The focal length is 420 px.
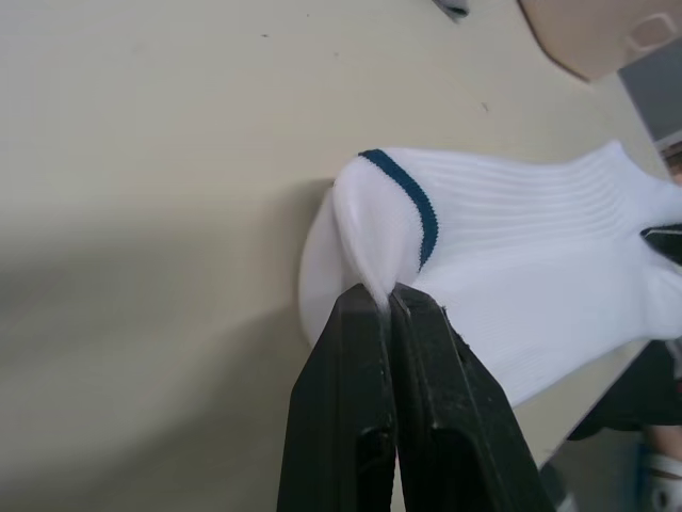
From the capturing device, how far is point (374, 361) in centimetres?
6.5

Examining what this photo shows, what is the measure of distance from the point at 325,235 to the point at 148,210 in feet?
0.134

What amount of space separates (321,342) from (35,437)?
5.1 cm

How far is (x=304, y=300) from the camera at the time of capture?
0.108 m

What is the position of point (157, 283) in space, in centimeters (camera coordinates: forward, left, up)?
(9.2, 4.0, -0.6)

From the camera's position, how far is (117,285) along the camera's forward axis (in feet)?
0.286

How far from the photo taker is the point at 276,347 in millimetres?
103

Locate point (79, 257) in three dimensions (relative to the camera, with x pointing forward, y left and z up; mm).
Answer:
(84, 52, -1)

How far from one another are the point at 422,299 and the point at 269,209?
0.172 ft

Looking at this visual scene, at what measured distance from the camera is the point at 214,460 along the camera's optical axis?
0.285 feet

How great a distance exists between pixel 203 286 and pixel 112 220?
0.024 meters

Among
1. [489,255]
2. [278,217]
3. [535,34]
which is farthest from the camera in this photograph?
[535,34]

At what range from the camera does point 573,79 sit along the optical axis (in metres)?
0.387

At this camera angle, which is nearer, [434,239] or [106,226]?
[106,226]

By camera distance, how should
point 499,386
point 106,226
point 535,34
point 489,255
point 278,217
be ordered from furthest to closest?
point 535,34 > point 489,255 > point 278,217 > point 106,226 > point 499,386

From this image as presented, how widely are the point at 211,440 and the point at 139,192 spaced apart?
5.7 centimetres

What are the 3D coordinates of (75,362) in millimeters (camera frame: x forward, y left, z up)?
(78, 49, -20)

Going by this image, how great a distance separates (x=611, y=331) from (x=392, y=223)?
12.8 centimetres

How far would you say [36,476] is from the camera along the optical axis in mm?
70

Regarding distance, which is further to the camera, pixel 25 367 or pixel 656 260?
pixel 656 260

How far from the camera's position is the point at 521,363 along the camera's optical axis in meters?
0.135

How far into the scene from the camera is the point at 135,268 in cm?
9.0

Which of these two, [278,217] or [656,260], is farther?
[656,260]
